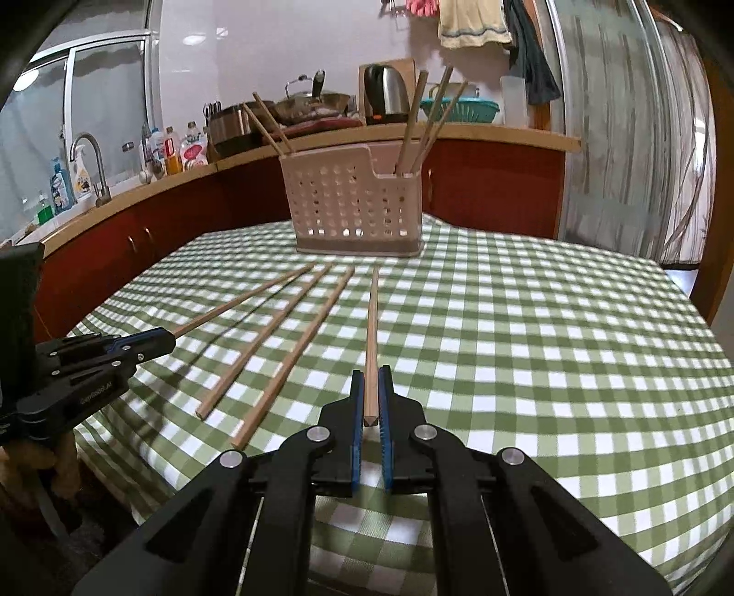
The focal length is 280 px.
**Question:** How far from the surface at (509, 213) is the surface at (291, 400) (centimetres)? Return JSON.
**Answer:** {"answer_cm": 65.2}

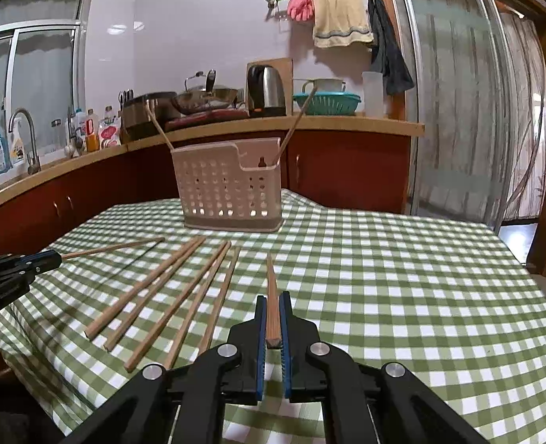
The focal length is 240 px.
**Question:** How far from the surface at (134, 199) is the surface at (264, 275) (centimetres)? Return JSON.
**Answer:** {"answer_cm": 95.7}

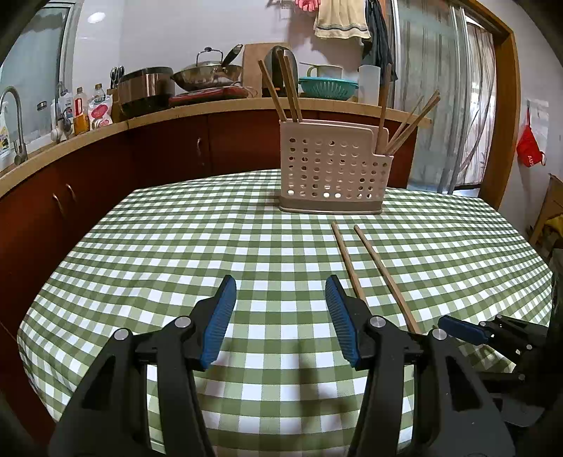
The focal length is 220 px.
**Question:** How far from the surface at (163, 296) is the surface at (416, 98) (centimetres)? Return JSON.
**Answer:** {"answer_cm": 177.7}

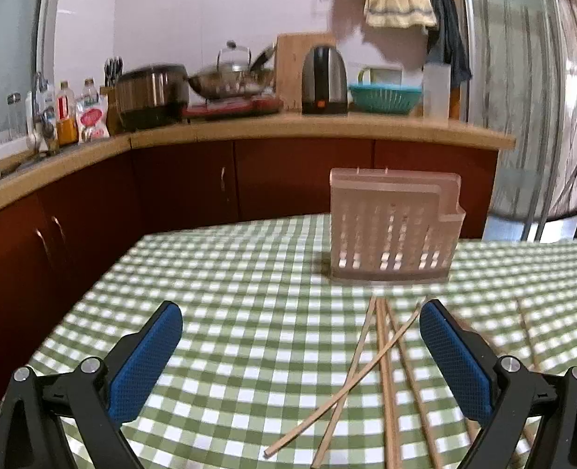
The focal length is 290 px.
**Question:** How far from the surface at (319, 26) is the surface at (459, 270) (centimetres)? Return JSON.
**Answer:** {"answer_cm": 112.1}

